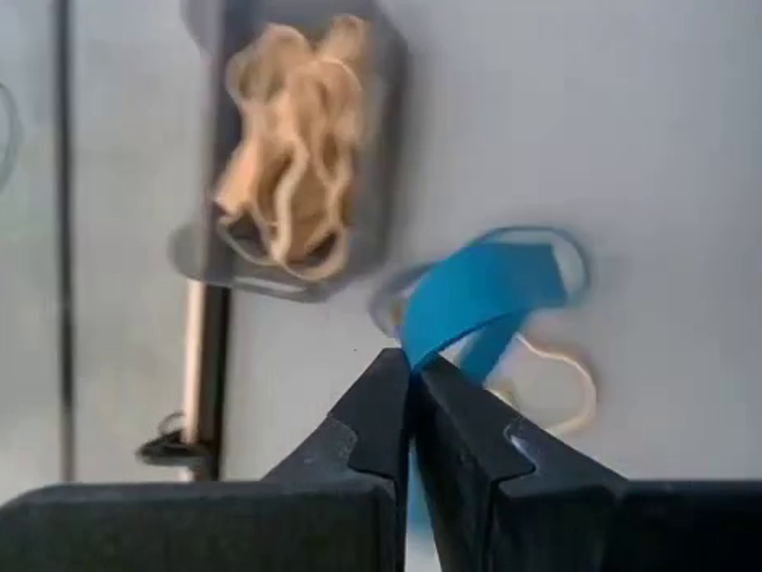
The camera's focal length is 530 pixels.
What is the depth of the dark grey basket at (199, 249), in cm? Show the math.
True size ≈ 13.0 cm
Edge pixels: (211, 137), (396, 147)
Size in pixels = √((396 - 211)² + (147 - 137)²) = 185 px
Depth = focal length × true size / size in pixels = 530 × 13.0 / 185 = 37.2 cm
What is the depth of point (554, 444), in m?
0.07
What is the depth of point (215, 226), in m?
0.38
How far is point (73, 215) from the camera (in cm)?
171.4
